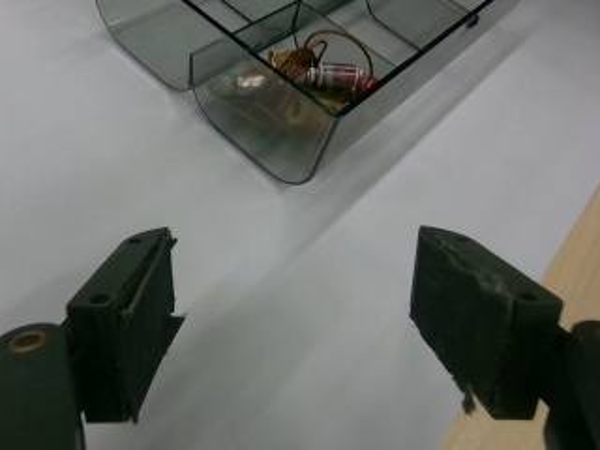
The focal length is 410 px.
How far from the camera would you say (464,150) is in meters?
0.19

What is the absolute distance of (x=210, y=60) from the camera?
5.32 inches

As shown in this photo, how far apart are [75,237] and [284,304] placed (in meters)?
0.07

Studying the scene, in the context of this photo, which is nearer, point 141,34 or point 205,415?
point 205,415

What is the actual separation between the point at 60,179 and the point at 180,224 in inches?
1.77

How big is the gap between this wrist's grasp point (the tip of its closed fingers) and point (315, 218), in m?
0.04

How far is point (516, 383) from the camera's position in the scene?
0.232 ft

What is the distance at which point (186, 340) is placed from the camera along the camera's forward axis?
0.12 m

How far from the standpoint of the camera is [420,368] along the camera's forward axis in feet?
0.43

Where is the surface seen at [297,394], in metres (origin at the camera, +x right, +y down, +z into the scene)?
(-0.001, 0.049, 0.119)

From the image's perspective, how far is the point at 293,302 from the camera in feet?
0.43

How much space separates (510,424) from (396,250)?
2.52 inches

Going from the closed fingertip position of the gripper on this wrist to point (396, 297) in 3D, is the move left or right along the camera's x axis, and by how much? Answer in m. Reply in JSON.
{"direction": "right", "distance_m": 0.034}

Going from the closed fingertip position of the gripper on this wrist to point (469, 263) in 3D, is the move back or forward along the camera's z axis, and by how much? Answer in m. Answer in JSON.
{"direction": "back", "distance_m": 0.035}

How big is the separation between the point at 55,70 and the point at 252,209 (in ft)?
0.33

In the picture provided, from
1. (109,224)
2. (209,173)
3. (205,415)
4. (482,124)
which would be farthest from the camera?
(482,124)

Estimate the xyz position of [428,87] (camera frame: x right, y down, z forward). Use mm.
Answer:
(63, -68, 208)

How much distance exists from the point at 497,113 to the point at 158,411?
7.89 inches

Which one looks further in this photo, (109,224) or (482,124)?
(482,124)

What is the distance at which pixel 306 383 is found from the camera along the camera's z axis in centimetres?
12.1

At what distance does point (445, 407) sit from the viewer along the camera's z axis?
128mm

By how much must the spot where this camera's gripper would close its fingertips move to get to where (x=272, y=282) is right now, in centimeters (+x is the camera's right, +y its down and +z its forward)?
(-0.8, 1.1, 2.1)

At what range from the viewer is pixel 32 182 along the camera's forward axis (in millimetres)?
131

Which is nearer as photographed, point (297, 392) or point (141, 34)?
point (297, 392)

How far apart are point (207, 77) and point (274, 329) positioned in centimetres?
9.0

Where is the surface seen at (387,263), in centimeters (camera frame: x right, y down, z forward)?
(3.1, 1.4, 14.9)

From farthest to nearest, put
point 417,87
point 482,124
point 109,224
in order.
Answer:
point 482,124 → point 417,87 → point 109,224
